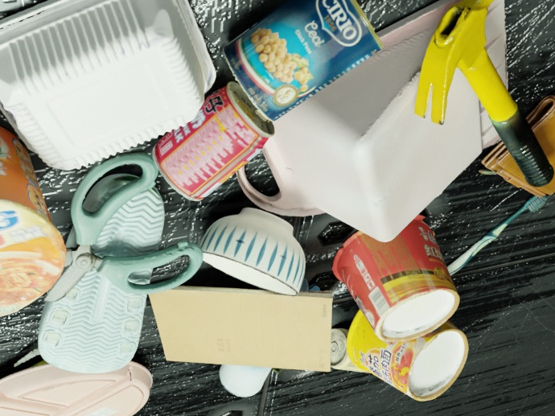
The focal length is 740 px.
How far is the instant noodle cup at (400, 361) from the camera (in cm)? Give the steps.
Opposite edges: (346, 349), (464, 365)
Real size across the view ≈ 16.1 cm
Size in pixels = √((464 − 346)² + (365 − 349)²) = 119 px
Depth = focal length × real size / size in pixels = 740 × 16.1 / 119 = 100.1 cm
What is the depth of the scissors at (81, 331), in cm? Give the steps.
Opposite edges: (17, 365), (145, 297)
Real size across the view ≈ 16.7 cm
Size in pixels = √((145 − 17)² + (365 − 297)²) = 145 px
Depth = focal length × real size / size in pixels = 740 × 16.7 / 145 = 85.2 cm
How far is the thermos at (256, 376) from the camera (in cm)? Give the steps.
Opposite edges: (320, 290), (226, 389)
Real size across the view ≈ 17.5 cm
Size in pixels = √((320 − 226)² + (389 − 290)²) = 137 px
Depth = focal length × real size / size in pixels = 740 × 17.5 / 137 = 94.5 cm
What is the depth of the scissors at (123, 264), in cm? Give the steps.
Opposite edges: (149, 155), (46, 300)
Real size across the view ≈ 16.3 cm
Size in pixels = √((149 − 46)² + (300 − 155)²) = 178 px
Depth = focal length × real size / size in pixels = 740 × 16.3 / 178 = 67.8 cm
